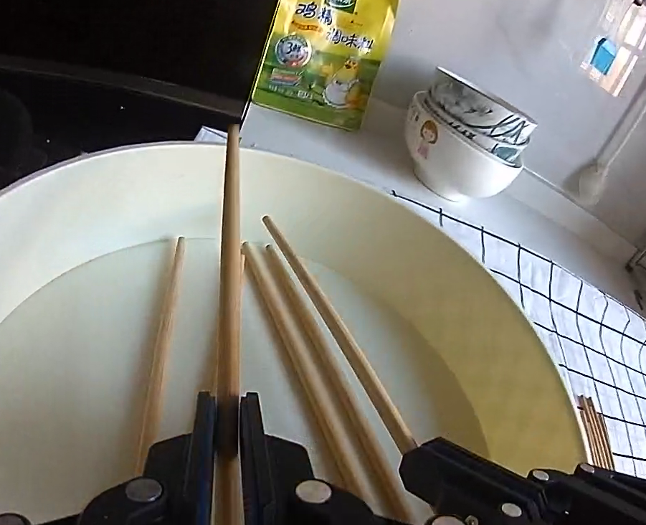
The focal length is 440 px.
**Is the separation between the surface at (333, 412) and the camera under 0.1 meters? Return a boolean.**
False

**Is the separation between the surface at (14, 402) and the camera under 0.2 meters? Return a boolean.**
True

**Is the separation between the surface at (489, 407) and the camera under 0.14 meters? Return a boolean.**
False

**Is the separation between the surface at (278, 327) and the camera under 0.11 meters? Return a boolean.**
False

